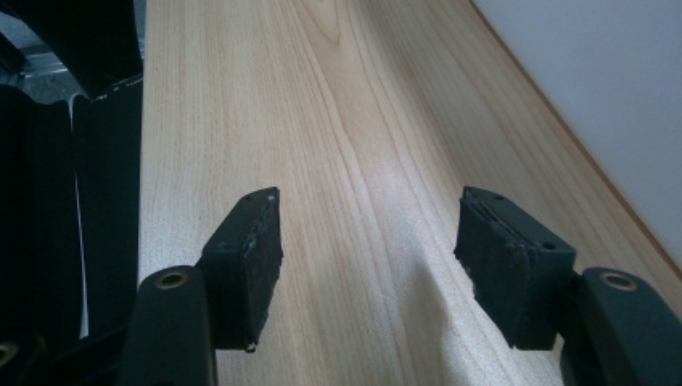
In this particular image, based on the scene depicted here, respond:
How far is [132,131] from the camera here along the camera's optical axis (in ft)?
0.815

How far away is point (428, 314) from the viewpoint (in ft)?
0.390

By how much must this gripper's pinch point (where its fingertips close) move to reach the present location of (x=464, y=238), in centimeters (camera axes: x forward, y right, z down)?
(-1.6, 2.5, 0.6)

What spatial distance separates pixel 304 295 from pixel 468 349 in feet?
0.188

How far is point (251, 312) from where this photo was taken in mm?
73

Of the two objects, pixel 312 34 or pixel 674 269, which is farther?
pixel 312 34

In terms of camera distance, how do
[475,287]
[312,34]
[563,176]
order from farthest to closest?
[312,34]
[563,176]
[475,287]

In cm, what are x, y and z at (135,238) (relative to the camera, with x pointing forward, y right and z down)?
(20.5, -12.0, 2.7)

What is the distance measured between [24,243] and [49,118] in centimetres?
11.0

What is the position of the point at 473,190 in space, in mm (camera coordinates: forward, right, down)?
(95, 36, -1)

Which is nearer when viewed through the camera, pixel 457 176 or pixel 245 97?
pixel 457 176

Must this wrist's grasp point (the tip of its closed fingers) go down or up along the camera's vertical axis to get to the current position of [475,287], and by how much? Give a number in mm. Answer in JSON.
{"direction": "down", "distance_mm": 18}

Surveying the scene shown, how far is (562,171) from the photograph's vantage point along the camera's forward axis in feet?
0.473

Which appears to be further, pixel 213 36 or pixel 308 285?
pixel 213 36

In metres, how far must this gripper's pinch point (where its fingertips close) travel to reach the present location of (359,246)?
0.023

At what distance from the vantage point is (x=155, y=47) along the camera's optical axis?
7.31 inches

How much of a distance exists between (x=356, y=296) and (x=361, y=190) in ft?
0.139

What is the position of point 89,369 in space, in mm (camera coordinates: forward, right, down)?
(61, -44, 31)

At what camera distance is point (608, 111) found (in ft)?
0.478

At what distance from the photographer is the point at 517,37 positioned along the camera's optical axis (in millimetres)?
177

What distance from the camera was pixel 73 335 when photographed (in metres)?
0.182

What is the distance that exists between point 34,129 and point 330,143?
0.234 metres

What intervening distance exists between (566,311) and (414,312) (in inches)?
2.27

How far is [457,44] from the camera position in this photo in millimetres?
182

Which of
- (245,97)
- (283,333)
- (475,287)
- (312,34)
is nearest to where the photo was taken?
(475,287)

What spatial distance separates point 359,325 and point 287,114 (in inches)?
3.82

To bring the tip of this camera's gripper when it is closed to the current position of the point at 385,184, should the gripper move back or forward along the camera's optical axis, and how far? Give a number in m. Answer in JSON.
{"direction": "forward", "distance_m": 0.031}
